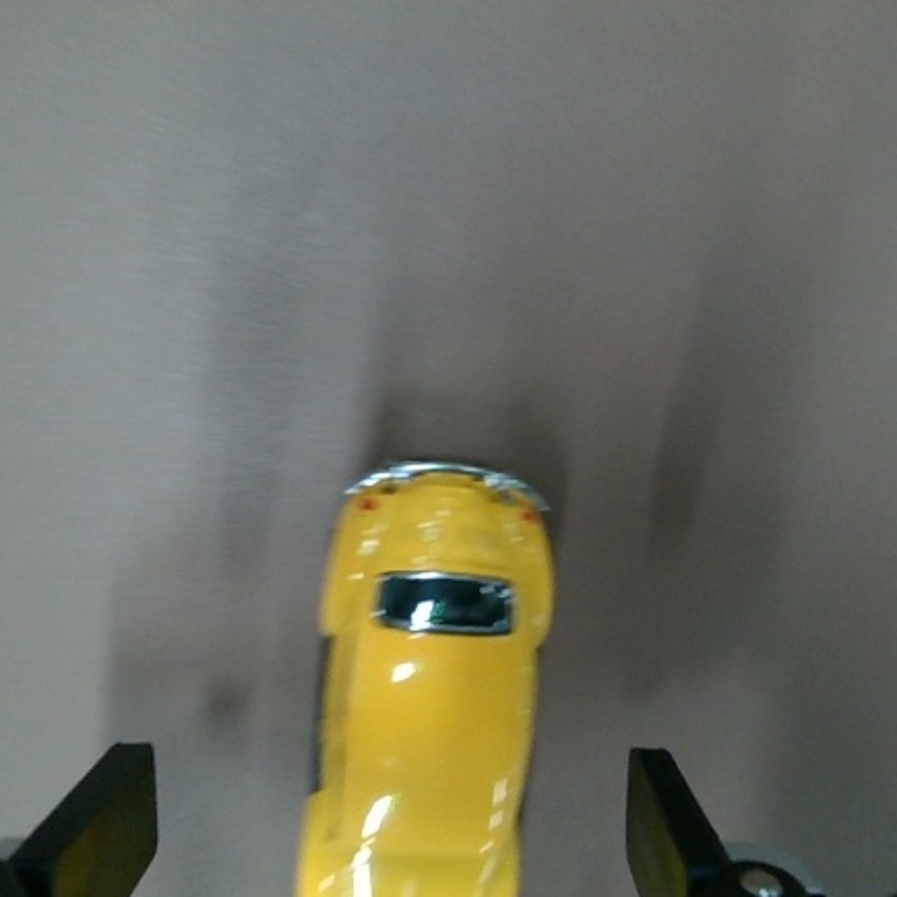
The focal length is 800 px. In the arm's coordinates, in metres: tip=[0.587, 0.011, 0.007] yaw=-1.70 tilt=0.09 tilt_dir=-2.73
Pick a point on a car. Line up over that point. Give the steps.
Car: pixel (428, 703)
Spot straight below the gripper: (394, 766)
Offset right in the picture ≈ 0.007 m
Offset up in the picture ≈ 0.023 m
Picture right, in the arm's axes = (cos(yaw), sin(yaw)) = (cos(-1.70), sin(-1.70)) = (-0.129, -0.992)
Picture up, in the arm's axes = (-sin(yaw), cos(yaw)) = (0.992, -0.129)
Move = offset right × picture right + offset up × picture up = 0.007 × (-0.129, -0.992) + 0.023 × (0.992, -0.129) = (0.022, -0.010) m
Goal = tip + move = (0.587, 0.011) + (0.022, -0.010) = (0.609, 0.001) m
Length of the move = √(0.022² + (-0.010)²) = 0.024 m
Lined up before the move (within 0.02 m)? 0.024 ≥ 0.02, so no
